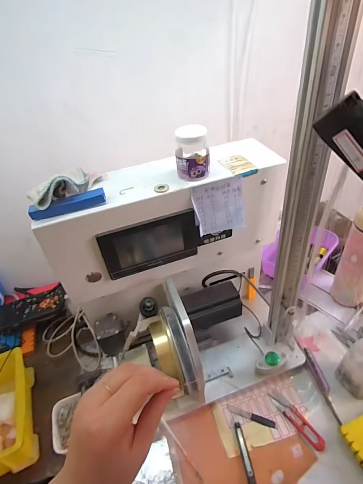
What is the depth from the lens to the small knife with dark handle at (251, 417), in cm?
47.9
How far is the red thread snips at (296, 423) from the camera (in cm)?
47.2
